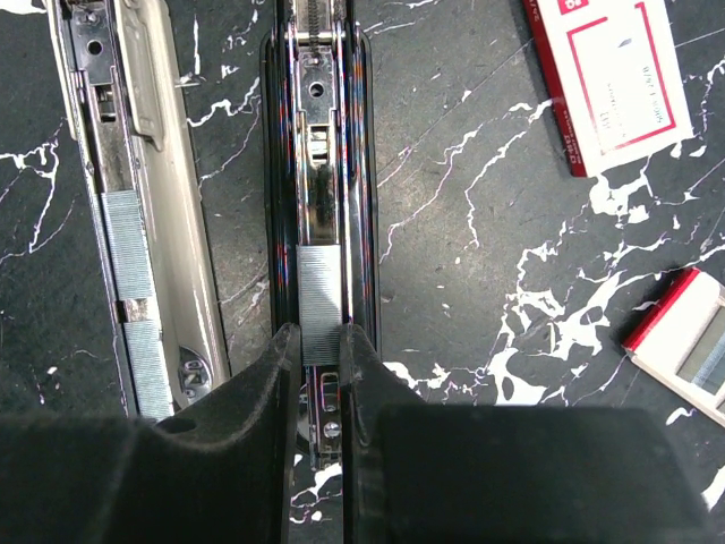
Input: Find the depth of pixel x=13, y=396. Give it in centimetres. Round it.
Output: 18 centimetres.
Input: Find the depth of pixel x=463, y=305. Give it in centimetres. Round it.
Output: 19 centimetres.
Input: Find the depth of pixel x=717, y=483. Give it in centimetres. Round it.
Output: 21 centimetres.
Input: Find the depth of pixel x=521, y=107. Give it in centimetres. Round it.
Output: 18 centimetres.
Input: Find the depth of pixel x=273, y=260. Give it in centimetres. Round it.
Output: 17 centimetres.
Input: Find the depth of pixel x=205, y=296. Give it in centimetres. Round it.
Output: 18 centimetres.
